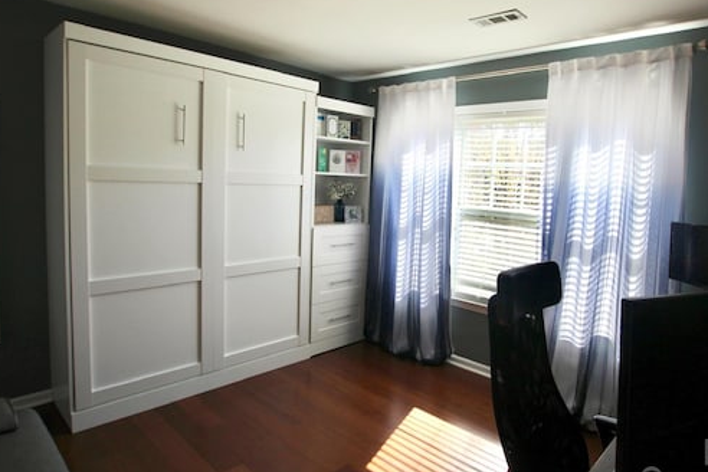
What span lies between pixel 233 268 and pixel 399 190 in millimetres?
1459

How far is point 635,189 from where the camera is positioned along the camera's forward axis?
7.96ft

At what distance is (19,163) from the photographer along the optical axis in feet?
8.71

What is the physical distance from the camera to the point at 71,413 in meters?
2.62

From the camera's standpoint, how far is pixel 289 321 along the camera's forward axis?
3554 mm

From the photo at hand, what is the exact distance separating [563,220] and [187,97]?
248 cm

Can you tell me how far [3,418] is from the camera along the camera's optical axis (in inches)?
77.6

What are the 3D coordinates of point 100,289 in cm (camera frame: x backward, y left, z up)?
(-264, 141, -30)

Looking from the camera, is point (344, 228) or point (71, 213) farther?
point (344, 228)

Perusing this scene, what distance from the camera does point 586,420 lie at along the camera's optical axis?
269cm

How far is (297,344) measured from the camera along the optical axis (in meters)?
3.62

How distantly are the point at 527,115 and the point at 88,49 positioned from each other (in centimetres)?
273

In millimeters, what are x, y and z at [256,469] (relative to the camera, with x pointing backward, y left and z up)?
(-2321, 473, -1161)

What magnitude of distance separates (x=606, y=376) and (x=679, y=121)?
5.04 ft

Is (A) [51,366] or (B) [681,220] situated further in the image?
(A) [51,366]

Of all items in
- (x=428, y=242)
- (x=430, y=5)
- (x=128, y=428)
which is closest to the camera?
(x=430, y=5)

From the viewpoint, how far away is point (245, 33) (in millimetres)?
2947

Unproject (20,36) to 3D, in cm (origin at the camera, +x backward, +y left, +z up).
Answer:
(-258, 182, 110)

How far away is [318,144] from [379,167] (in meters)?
0.56

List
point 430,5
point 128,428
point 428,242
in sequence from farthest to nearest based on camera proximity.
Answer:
point 428,242
point 128,428
point 430,5

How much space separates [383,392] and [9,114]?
280 centimetres

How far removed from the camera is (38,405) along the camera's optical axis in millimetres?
2878
